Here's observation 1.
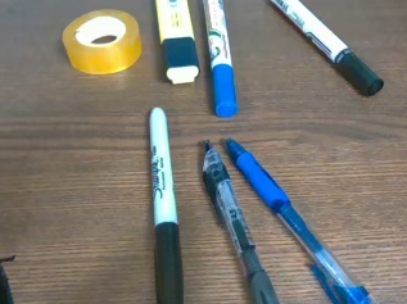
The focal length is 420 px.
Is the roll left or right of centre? left
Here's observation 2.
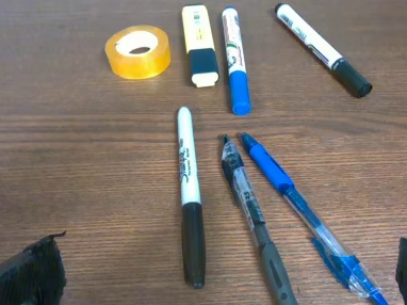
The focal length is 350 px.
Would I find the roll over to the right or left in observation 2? left
